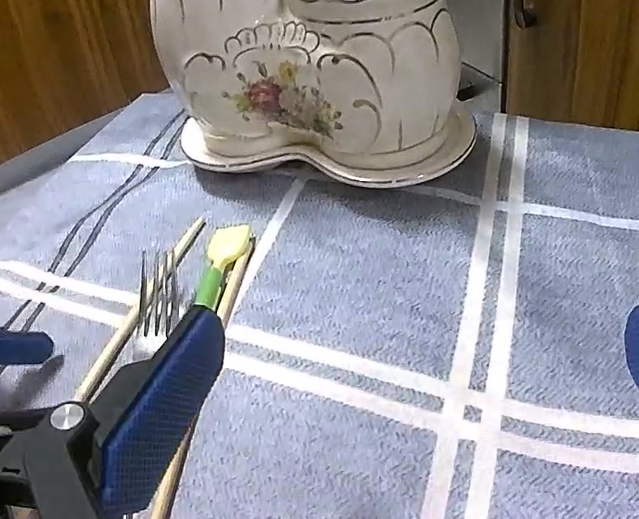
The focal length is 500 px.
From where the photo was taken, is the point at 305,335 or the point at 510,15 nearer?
the point at 305,335

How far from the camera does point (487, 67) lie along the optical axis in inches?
19.82

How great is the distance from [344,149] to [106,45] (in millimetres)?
1255

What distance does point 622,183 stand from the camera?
0.802 feet

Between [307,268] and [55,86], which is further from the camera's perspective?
[55,86]

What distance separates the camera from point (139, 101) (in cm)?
42.0

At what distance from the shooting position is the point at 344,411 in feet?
0.640

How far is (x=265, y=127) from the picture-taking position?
0.899 feet

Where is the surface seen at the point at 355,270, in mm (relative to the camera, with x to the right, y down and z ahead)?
(18, 6, 245)

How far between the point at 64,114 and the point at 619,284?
146.2 cm

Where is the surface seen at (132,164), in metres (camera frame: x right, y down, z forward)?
(-0.139, -0.064, 0.346)

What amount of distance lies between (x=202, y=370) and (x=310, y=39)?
0.542ft

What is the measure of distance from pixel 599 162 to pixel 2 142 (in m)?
1.505

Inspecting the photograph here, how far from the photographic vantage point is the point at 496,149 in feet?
0.934

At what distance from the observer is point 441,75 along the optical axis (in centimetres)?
22.3

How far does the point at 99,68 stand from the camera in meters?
1.251

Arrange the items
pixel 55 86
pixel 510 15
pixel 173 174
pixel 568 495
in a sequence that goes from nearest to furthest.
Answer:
pixel 568 495 < pixel 173 174 < pixel 510 15 < pixel 55 86

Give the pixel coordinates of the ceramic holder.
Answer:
[304,62]
